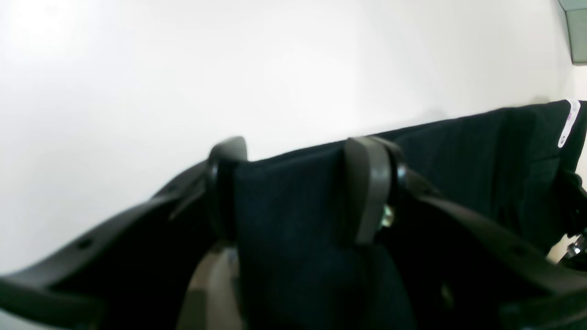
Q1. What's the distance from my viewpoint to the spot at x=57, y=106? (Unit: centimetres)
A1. I'd estimate 7.9cm.

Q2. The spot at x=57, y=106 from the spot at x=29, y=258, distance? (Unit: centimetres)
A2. About 5.0cm, straight-line.

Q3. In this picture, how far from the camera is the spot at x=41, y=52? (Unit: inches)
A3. 3.0in.

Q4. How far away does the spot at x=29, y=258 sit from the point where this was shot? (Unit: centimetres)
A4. Roughly 7.8cm from the viewpoint.

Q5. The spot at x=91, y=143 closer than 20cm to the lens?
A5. yes

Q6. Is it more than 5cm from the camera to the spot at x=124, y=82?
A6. yes

